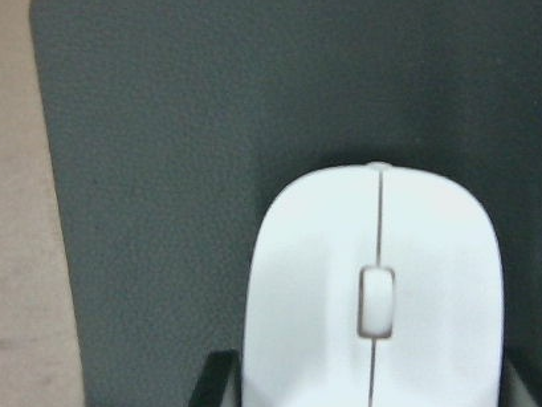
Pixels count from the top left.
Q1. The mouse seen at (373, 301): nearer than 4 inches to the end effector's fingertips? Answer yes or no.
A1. Yes

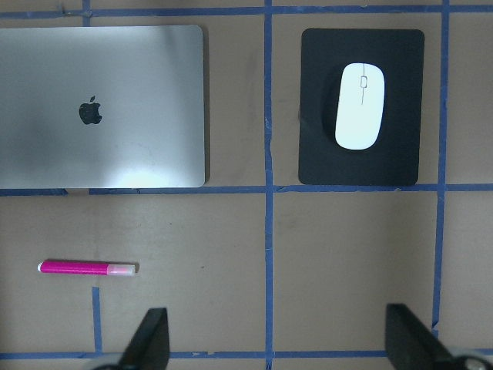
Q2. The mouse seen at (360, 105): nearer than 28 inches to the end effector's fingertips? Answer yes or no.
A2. Yes

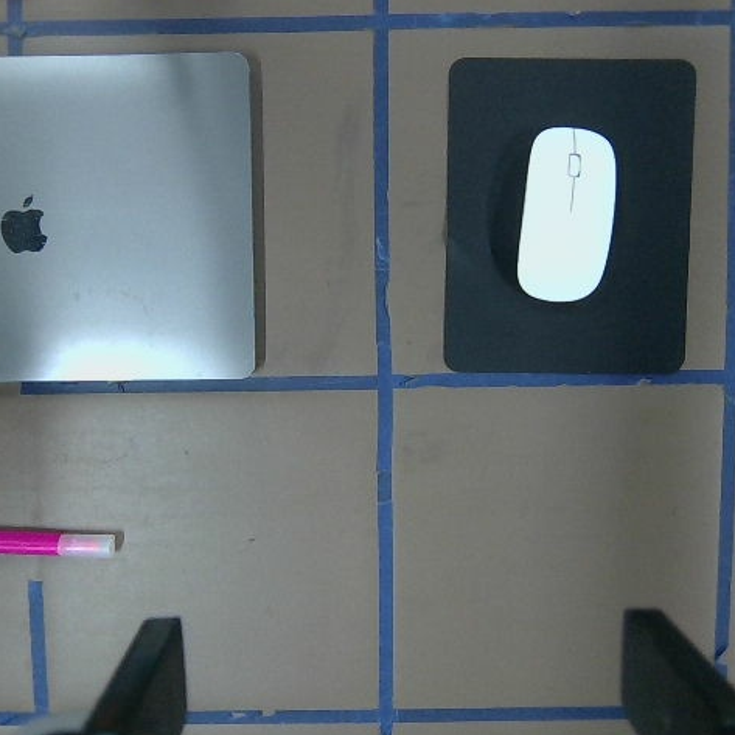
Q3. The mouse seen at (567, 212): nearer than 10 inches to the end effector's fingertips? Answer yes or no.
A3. No

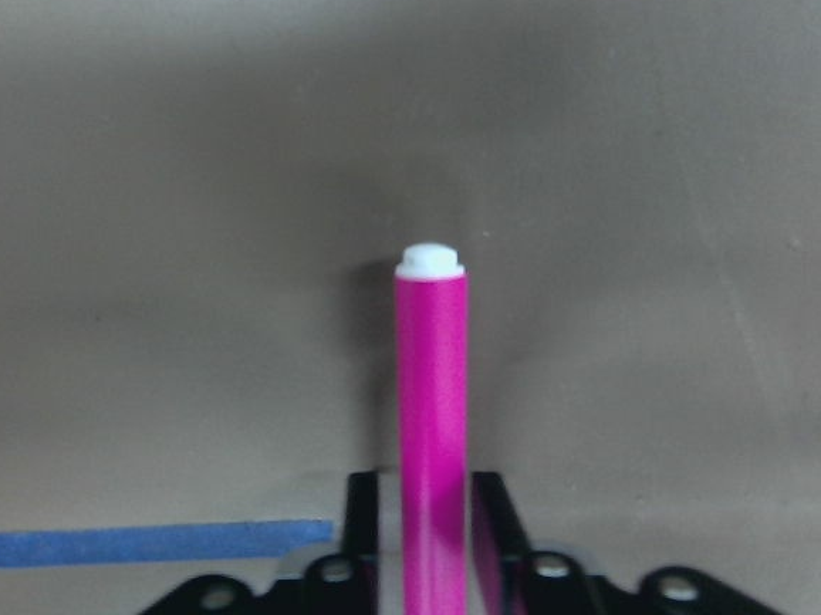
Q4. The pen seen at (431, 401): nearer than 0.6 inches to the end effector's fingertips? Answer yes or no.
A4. No

